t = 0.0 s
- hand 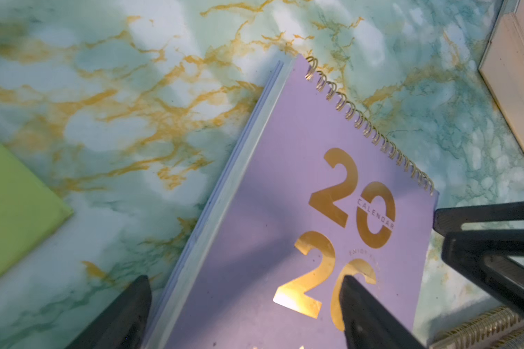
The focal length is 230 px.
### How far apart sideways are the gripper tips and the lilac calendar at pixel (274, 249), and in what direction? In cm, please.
1.6 cm right

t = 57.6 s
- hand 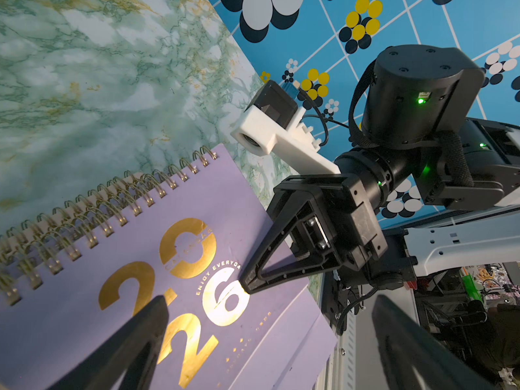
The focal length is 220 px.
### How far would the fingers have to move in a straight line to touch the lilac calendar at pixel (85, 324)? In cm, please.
10.4 cm

